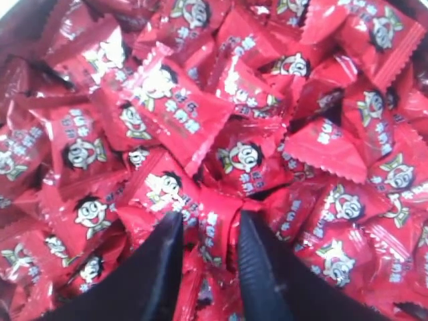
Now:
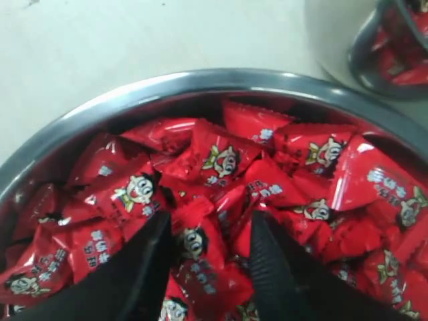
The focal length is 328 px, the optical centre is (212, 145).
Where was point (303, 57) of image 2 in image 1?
out of view
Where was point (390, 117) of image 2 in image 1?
out of view
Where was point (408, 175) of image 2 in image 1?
[378, 0]
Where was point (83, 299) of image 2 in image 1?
on the gripper
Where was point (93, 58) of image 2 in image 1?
out of view
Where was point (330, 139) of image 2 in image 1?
out of view
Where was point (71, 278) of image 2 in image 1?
[48, 154]
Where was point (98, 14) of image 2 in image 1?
out of view
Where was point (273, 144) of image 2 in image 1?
out of view
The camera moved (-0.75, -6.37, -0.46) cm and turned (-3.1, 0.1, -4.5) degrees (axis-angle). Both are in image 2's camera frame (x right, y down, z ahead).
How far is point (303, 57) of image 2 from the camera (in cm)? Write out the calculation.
Match in image 1: out of view, so can't triangulate
Depth by eye: about 14.8 cm
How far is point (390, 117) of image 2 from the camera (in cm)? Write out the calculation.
Match in image 1: out of view, so can't triangulate
Depth by eye: about 11.5 cm
